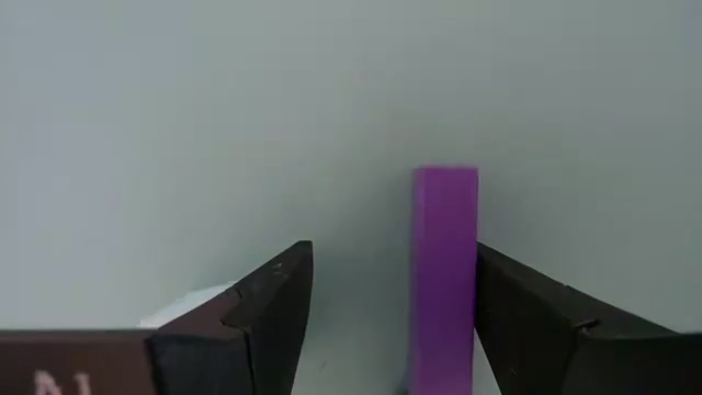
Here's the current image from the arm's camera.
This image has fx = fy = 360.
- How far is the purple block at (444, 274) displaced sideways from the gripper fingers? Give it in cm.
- Right: 1.3 cm
